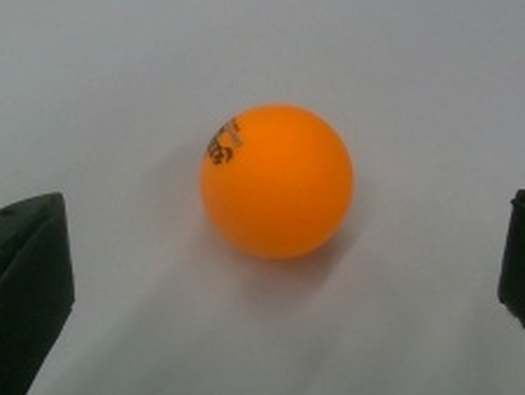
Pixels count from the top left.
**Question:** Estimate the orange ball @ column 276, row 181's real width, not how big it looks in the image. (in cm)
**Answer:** Looks like 3.8 cm.

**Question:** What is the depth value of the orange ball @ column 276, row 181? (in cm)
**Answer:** Maybe 11.8 cm.

